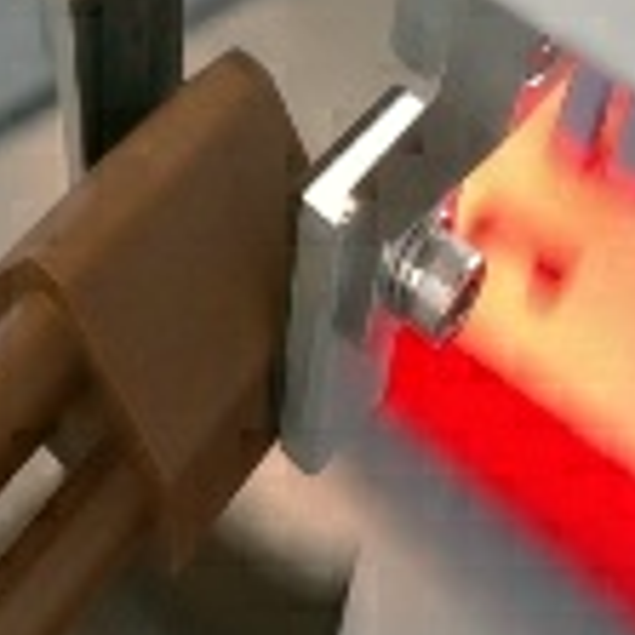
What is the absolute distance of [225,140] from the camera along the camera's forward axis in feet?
0.421

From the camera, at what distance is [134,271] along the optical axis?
11.8 centimetres

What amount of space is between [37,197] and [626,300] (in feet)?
0.854

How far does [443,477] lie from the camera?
35.7cm

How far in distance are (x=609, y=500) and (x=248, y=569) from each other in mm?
133

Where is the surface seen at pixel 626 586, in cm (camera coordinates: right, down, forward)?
(10.7, 7.1, 32.5)

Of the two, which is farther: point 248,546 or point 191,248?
point 248,546

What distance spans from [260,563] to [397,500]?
0.107 metres

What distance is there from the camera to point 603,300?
0.351m

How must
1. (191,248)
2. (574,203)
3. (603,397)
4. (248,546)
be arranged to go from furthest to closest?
(574,203) → (603,397) → (248,546) → (191,248)

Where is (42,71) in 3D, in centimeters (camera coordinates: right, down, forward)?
(-14.4, -9.7, 46.6)

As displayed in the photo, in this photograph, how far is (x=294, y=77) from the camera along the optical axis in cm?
51.3

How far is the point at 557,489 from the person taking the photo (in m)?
0.330

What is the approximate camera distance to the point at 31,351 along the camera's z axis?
114 millimetres

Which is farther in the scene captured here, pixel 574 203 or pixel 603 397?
pixel 574 203

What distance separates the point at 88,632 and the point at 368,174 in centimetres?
20.7

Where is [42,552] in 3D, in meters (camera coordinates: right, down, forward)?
(-0.038, 0.024, 0.119)

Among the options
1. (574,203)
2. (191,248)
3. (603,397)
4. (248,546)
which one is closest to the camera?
(191,248)

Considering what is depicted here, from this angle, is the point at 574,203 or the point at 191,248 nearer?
the point at 191,248

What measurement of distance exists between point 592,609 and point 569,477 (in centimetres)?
3.9

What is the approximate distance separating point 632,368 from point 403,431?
0.280ft

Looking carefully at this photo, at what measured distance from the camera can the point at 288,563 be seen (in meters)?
0.244

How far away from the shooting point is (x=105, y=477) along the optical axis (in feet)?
0.404
